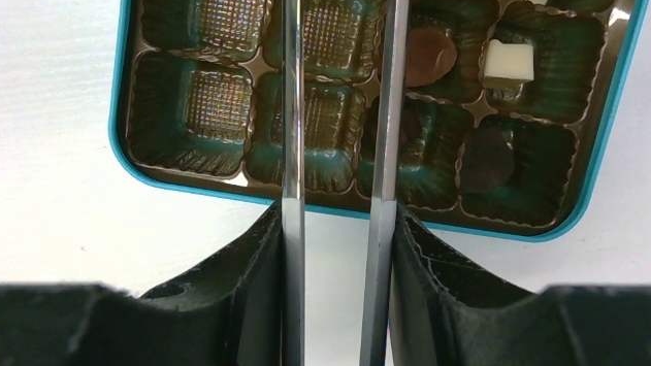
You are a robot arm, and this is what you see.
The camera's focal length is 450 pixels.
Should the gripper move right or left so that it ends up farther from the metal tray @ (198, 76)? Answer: right
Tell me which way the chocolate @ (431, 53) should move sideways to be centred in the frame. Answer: left
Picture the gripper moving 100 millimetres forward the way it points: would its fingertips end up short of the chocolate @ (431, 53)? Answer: no
